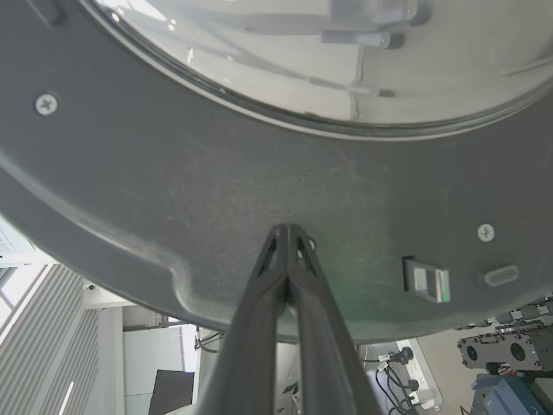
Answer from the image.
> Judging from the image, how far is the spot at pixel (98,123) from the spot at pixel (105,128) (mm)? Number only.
3
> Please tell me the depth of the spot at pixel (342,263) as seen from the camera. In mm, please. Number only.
112
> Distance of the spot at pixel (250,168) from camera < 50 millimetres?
no
